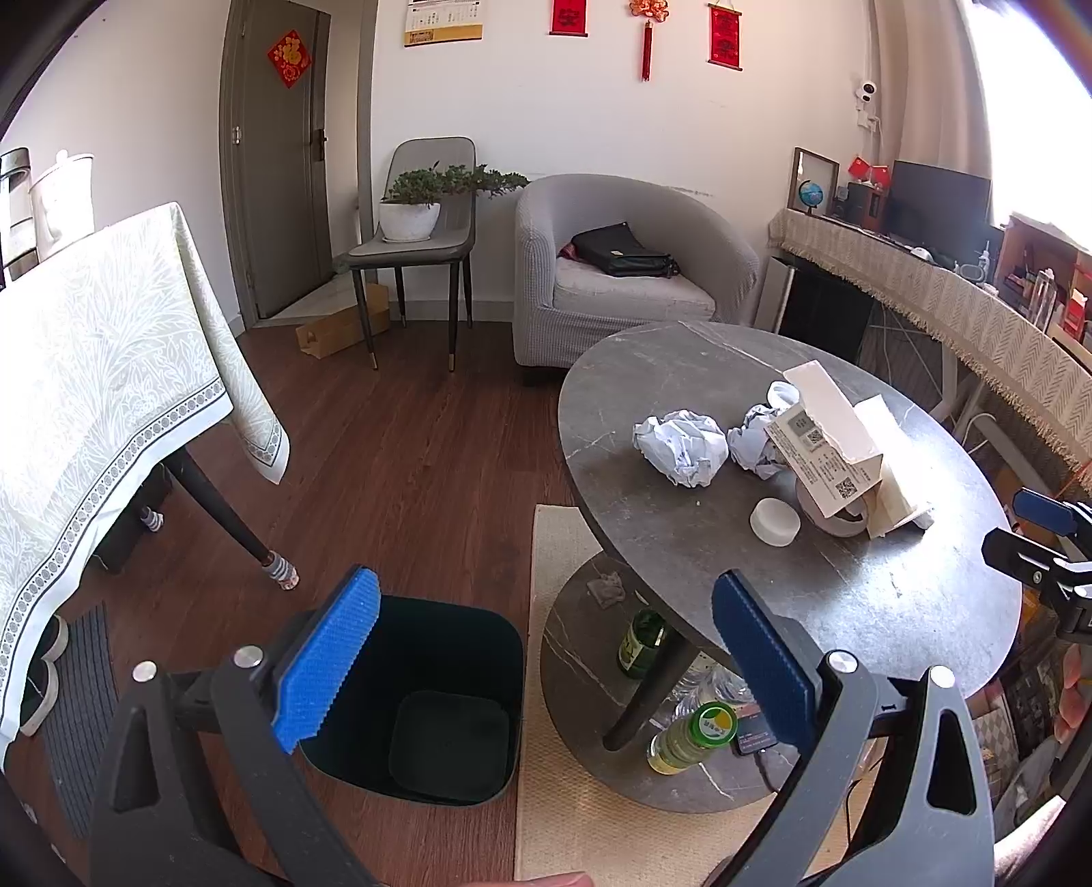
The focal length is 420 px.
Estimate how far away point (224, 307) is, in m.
1.618
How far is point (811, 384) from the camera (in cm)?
20.2
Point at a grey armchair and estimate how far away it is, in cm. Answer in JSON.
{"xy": [570, 306], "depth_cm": 110.5}
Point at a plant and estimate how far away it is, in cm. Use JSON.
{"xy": [415, 186], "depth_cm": 107.3}
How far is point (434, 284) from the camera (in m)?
1.689
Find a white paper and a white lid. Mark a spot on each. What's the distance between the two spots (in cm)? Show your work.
White paper: at (688, 445), depth ≈ 23.3 cm
White lid: at (775, 522), depth ≈ 21.3 cm
Difference across the image ≈ 6.7 cm
Depth difference = 23.3 - 21.3 = 2.0 cm
Straight-line distance = √(difference across the image² + depth difference²) = √(6.7² + 2.0²) = 7.0 cm
